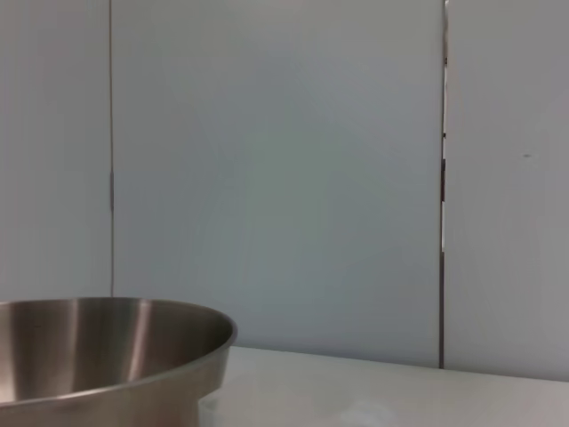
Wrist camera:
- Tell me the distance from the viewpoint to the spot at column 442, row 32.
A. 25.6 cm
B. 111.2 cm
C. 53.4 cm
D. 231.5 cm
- C.
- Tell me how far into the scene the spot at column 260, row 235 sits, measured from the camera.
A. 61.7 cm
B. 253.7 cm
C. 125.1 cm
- A.
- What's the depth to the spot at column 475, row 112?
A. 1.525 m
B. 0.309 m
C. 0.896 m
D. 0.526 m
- D.
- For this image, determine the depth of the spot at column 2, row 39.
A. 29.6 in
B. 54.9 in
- A.
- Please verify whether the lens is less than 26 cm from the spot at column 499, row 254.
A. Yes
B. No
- B.
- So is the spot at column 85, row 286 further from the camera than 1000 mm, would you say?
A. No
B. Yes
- A.
